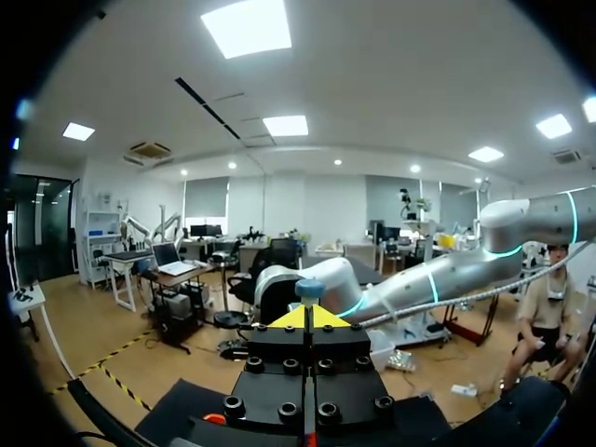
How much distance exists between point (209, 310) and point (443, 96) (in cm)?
392.7

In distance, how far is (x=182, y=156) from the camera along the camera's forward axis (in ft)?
11.002

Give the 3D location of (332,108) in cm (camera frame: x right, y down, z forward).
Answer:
(31.4, -153.9, 208.3)

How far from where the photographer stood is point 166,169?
11.642 feet

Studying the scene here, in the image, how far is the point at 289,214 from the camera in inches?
195.68

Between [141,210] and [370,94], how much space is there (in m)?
5.243

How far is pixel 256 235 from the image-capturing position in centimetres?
420.4

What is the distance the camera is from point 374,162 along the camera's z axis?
383.1 centimetres

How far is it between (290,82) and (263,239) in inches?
132.67

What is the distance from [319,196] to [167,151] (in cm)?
374.5

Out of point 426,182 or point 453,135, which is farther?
point 426,182

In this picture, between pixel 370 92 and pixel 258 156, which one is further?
pixel 258 156

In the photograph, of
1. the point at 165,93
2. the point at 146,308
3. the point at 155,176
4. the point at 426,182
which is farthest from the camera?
the point at 426,182

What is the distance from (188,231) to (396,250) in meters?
5.631

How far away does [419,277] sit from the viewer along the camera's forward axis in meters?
0.331

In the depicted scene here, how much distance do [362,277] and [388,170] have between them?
143.17 inches

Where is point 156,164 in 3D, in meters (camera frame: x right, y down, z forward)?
(-3.418, -1.559, 3.325)

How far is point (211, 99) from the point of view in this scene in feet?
5.490

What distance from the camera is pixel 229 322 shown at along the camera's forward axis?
1480 mm

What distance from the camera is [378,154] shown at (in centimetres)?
329.8

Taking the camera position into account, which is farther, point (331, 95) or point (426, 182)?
point (426, 182)

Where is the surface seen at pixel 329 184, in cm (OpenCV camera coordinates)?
(55.9, -124.0, 498.2)

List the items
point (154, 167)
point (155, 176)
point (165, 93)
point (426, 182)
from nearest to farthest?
point (165, 93) < point (154, 167) < point (155, 176) < point (426, 182)
